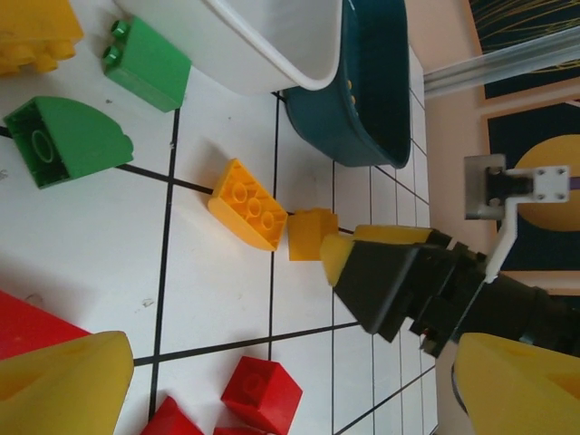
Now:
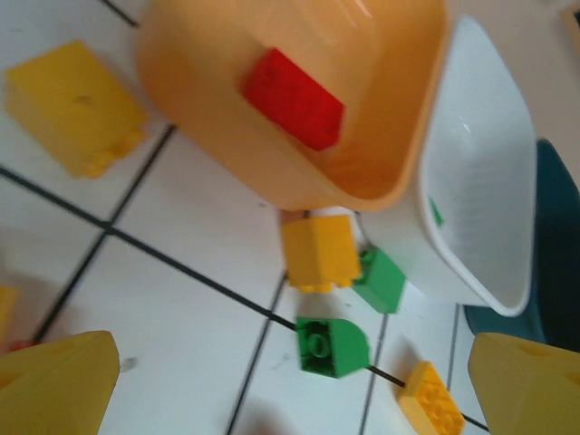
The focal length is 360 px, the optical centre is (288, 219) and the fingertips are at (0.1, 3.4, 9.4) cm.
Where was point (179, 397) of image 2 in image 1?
out of view
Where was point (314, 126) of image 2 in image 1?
out of view
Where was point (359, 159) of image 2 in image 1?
out of view
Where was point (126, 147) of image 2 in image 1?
out of view
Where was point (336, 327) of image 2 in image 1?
[47, 108]
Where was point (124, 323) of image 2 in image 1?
out of view
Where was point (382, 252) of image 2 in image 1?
[144, 23]
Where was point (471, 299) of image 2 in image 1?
[276, 78]
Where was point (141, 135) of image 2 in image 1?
out of view
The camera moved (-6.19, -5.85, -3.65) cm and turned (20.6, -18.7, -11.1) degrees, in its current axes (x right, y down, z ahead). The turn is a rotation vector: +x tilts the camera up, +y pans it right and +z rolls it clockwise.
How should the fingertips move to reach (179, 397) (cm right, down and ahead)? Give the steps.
In image 1: out of view, so can't triangulate
Depth ≈ 16.8 cm
Right of the camera = (x − centre x) × depth ÷ focal length = (179 − 288) × 16.8 ÷ 360 = -5.1 cm
Down from the camera = (y − centre y) × depth ÷ focal length = (397 − 219) × 16.8 ÷ 360 = 8.3 cm
Offset = (right, down, depth) − fingertips = (-5.1, 8.3, 16.8) − (0.1, 3.4, 9.4) = (-5.2, 4.9, 7.4) cm
Between the fingers? no
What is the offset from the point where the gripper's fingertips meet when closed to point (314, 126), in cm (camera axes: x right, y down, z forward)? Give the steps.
In image 1: out of view, so can't triangulate
Depth ≈ 22.4 cm
Right of the camera = (x − centre x) × depth ÷ focal length = (314 − 288) × 22.4 ÷ 360 = 1.6 cm
Down from the camera = (y − centre y) × depth ÷ focal length = (126 − 219) × 22.4 ÷ 360 = -5.8 cm
Offset = (right, down, depth) − fingertips = (1.6, -5.8, 22.4) − (0.1, 3.4, 9.4) = (1.5, -9.2, 13.0) cm
Between the fingers? no
